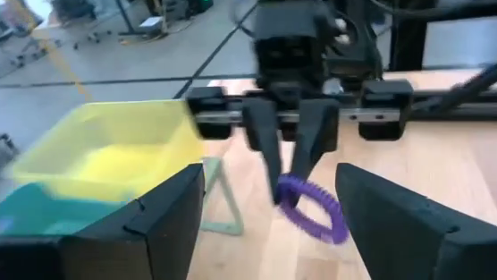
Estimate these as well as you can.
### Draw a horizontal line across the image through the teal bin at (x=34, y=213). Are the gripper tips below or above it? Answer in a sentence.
In the image, the gripper tips are above the teal bin at (x=34, y=213).

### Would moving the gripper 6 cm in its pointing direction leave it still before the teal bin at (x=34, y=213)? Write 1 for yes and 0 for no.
1

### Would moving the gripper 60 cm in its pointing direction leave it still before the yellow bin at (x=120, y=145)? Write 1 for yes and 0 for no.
0

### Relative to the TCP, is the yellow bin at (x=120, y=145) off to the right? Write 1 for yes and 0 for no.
0

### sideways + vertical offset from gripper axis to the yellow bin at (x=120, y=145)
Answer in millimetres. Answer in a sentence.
To line the gripper up with the yellow bin at (x=120, y=145) in its own frame, it should move 185 mm to the left and 113 mm down.

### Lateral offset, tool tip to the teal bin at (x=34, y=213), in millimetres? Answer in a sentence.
Relative to the jaws, the side-to-side position of the teal bin at (x=34, y=213) is 225 mm to the left.

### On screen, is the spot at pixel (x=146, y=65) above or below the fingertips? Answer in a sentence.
In the photo, the spot at pixel (x=146, y=65) is above the fingertips.

